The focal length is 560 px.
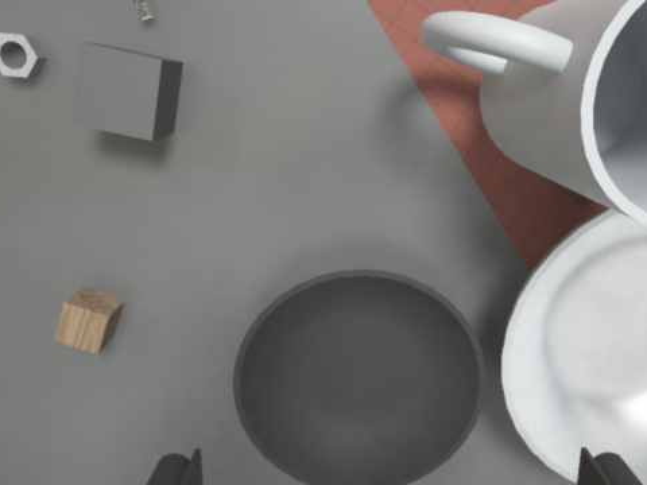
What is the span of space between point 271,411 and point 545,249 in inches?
5.88

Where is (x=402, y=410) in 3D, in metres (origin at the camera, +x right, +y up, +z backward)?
(0.039, -0.083, -0.273)

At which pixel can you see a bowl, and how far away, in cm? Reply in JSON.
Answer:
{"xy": [359, 380], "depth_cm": 27.0}

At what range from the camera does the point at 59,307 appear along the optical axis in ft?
0.874

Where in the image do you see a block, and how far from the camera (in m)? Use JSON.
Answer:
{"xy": [126, 90], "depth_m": 0.208}

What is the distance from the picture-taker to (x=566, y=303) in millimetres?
256

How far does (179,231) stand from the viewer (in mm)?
254

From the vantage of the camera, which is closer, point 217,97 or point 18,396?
point 217,97

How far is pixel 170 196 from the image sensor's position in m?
0.250

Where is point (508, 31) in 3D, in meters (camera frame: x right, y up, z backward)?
(0.049, 0.056, -0.144)

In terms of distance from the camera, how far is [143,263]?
0.850 feet

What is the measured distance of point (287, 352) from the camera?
26.4 centimetres

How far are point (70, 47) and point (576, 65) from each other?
0.195 metres

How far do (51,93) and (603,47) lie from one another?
21.1 centimetres

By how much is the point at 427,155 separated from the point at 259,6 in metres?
0.093

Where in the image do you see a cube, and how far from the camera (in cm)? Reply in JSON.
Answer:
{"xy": [88, 319], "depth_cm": 24.6}

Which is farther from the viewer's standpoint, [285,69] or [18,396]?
[18,396]

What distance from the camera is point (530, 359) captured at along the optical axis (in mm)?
254

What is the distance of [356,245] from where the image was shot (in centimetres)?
25.4

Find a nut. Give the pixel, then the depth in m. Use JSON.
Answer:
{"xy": [6, 55], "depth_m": 0.231}
